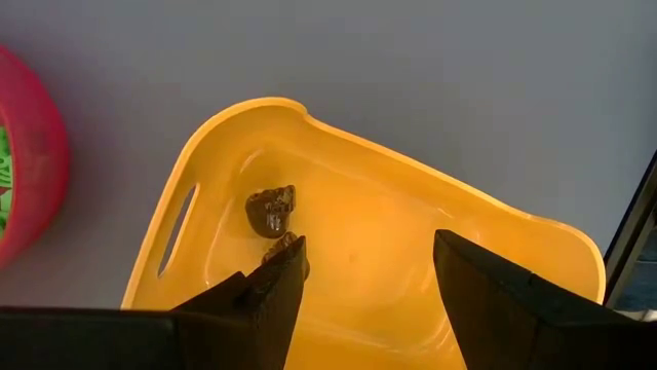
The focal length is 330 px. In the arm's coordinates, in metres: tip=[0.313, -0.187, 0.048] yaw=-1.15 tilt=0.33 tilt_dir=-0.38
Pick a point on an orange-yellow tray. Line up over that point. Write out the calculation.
Orange-yellow tray: pixel (411, 236)
Where the gripper would land: (327, 216)
Error right in the image ≈ 0.044 m
Error up in the image ≈ -0.013 m
Image right, in the arm's axes = (cos(yaw), sin(yaw)) = (cos(-1.15), sin(-1.15)) = (0.408, -0.913)
Image up, in the arm's axes = (-sin(yaw), cos(yaw)) = (0.913, 0.408)
Move = error right × image right + error up × image up = 0.044 × (0.408, -0.913) + (-0.013) × (0.913, 0.408) = (0.006, -0.045) m
New position = tip + move = (0.313, -0.187) + (0.006, -0.045) = (0.319, -0.232) m
Distance to move = √(0.006² + (-0.045)²) = 0.045 m
Lined up already (within 0.02 m)? 0.045 ≥ 0.02, so no
